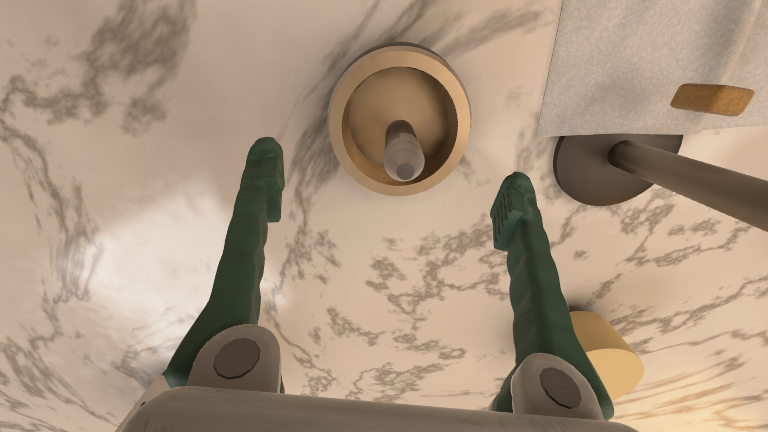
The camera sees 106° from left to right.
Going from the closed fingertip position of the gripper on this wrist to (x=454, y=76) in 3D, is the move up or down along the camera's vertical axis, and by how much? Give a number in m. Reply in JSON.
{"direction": "up", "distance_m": 0.073}

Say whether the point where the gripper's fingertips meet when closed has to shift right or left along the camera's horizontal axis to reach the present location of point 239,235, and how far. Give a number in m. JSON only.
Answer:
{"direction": "left", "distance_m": 0.055}

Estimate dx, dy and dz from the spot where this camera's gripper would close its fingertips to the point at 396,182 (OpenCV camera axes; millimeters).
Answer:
(5, -6, 69)

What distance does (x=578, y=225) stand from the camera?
1.099ft

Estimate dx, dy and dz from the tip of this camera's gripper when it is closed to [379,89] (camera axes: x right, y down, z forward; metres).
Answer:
(-0.009, -0.083, 0.070)

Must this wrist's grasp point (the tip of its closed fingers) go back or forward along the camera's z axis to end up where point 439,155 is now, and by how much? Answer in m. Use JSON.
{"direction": "forward", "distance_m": 0.075}

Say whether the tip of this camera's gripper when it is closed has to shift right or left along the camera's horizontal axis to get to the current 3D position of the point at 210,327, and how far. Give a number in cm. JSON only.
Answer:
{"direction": "left", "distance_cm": 4.9}

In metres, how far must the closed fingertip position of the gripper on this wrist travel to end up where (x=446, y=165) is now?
0.07

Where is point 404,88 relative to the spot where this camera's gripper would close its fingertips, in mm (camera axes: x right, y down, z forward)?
(12, -84, 70)

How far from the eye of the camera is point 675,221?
330 millimetres

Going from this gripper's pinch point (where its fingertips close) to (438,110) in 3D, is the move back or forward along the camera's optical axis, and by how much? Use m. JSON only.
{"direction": "forward", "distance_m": 0.077}

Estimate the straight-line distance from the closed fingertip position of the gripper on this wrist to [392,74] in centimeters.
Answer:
11.4

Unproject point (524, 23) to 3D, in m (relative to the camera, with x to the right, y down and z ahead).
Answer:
(0.120, -0.164, 0.251)

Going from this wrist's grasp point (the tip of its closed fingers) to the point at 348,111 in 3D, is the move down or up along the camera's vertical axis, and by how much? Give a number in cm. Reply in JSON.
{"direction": "up", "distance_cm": 6.5}

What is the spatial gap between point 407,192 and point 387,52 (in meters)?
0.10

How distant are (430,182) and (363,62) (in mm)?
99

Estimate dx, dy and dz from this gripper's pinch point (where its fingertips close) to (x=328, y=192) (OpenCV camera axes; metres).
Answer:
(-0.066, -0.004, 0.148)

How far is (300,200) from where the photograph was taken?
32.8 cm

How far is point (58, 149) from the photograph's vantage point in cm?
30.7

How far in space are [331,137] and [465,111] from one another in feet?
0.33
